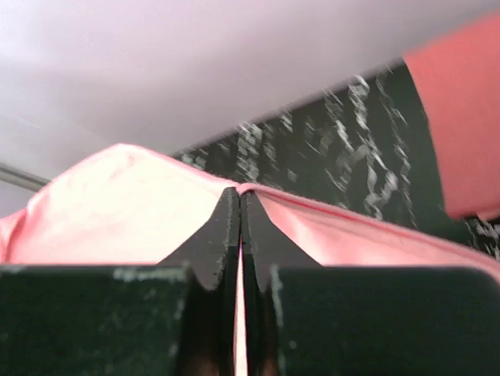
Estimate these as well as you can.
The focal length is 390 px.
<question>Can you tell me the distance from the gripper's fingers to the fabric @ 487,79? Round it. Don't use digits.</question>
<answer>Thirty-seven centimetres</answer>
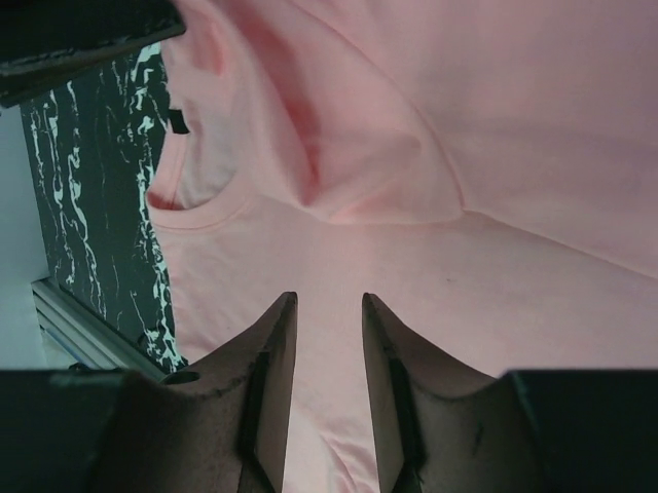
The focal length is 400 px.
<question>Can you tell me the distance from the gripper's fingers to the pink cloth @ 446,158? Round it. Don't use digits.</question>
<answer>Eight centimetres</answer>
